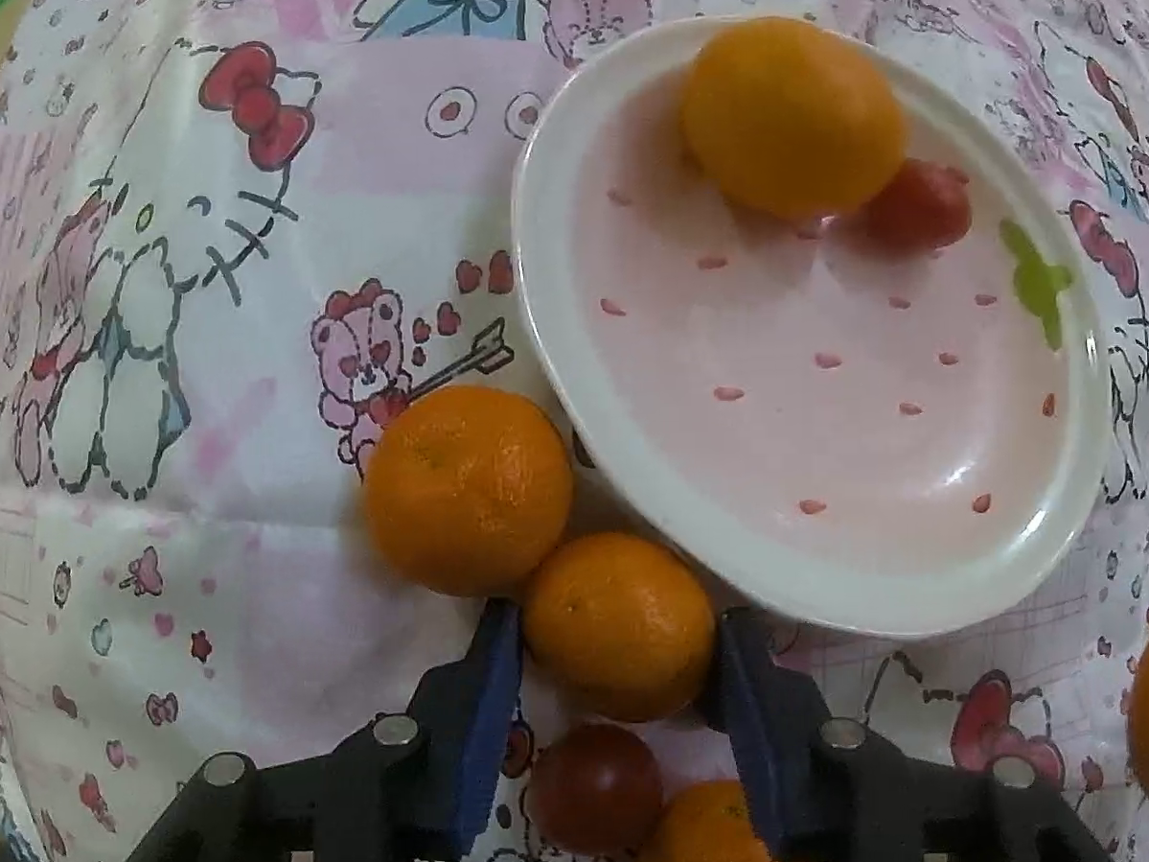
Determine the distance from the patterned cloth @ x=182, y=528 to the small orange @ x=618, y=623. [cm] 9.9 centimetres
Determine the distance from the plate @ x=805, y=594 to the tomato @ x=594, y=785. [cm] 6.1 centimetres
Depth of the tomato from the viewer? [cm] 11.3 centimetres
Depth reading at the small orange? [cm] 10.6 centimetres
